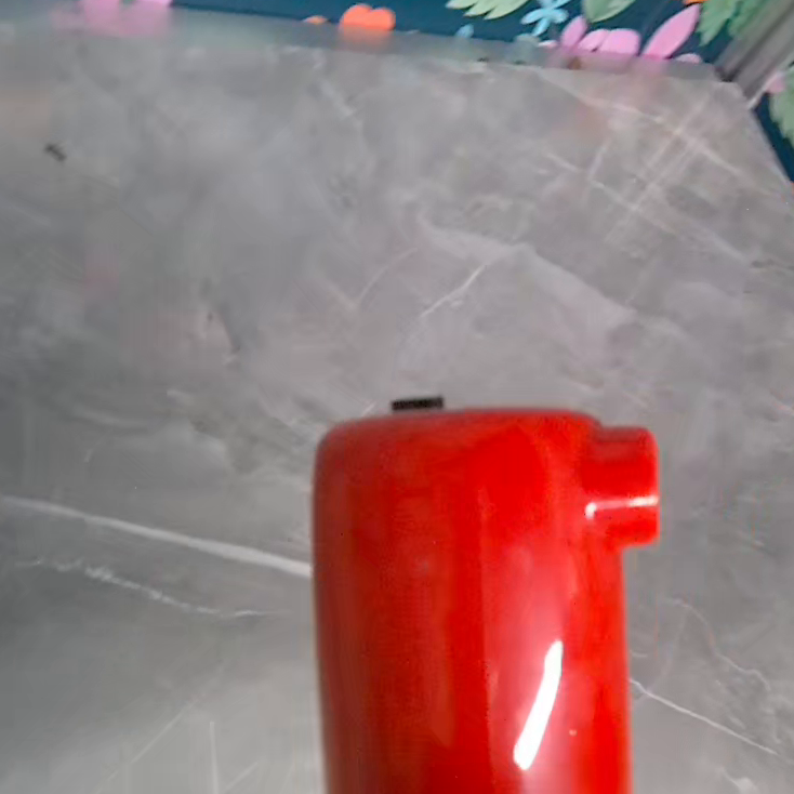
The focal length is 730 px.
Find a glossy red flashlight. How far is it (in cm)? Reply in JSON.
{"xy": [480, 515], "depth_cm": 6.7}
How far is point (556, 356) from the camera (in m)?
0.368
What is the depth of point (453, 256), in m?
0.359
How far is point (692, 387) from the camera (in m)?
0.414
